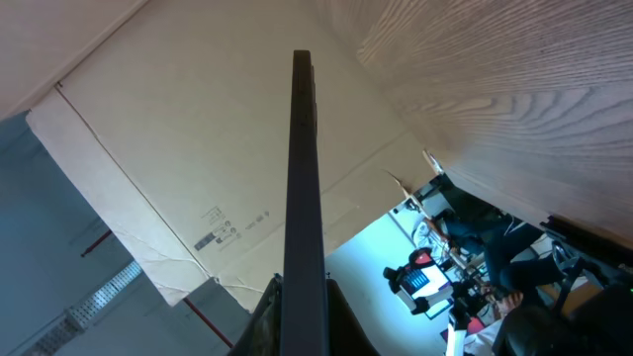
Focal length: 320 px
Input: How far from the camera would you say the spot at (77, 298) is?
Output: 108.3 in
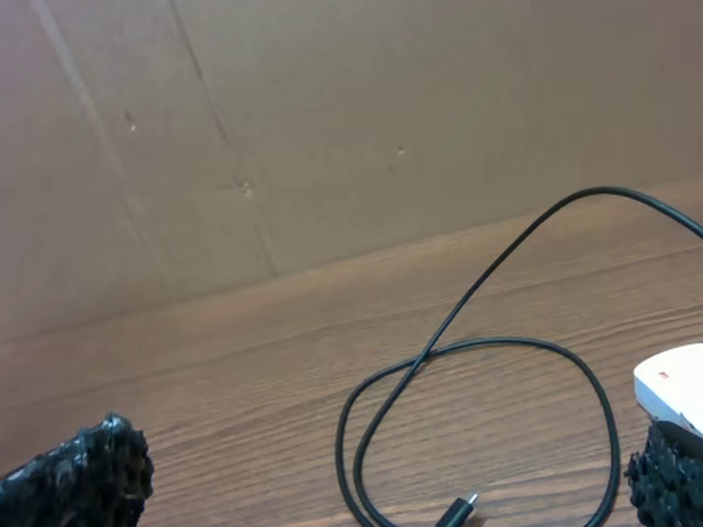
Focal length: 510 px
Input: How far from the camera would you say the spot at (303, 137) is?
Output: 23.6 in
